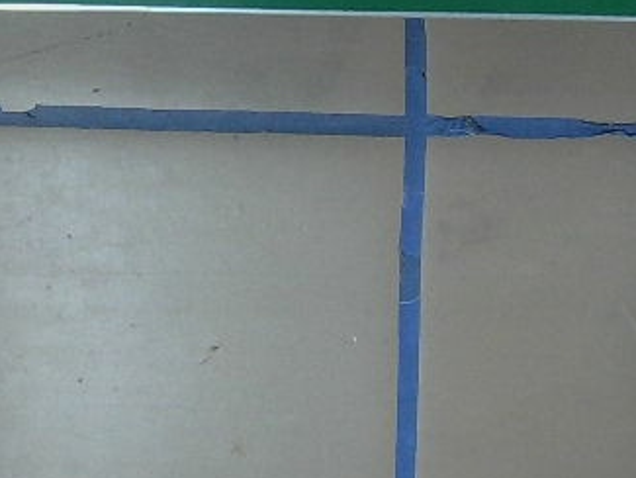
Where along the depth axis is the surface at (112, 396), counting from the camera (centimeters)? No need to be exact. I'd estimate 47 centimeters.
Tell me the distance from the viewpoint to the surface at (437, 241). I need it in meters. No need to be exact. Maybe 0.43 meters.
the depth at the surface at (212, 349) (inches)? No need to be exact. About 18 inches.
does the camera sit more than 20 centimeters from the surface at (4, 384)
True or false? true
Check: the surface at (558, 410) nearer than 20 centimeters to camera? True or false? false
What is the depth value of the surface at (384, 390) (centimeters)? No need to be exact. Estimated at 45 centimeters.
